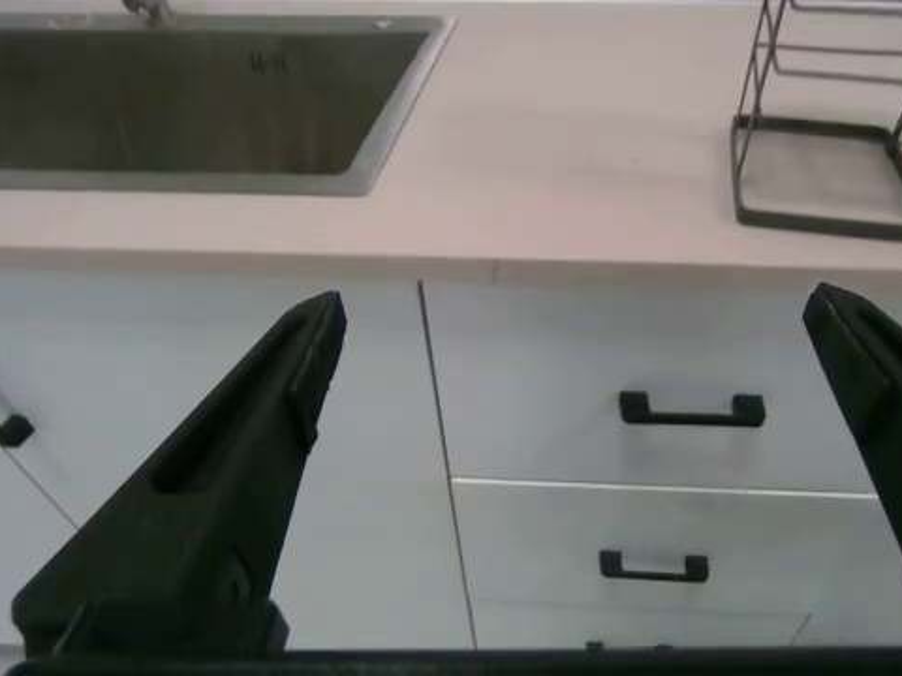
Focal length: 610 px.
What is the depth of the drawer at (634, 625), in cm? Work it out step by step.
Real size ≈ 35.0 cm
Edge pixels: (476, 625), (801, 625)
Size in the image = 801 - 476 = 325 px
Depth = focal length × real size / size in the image = 610 × 35.0 / 325 = 65.7 cm
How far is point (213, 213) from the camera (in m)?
0.36
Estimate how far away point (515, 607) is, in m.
0.64
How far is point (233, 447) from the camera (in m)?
0.09
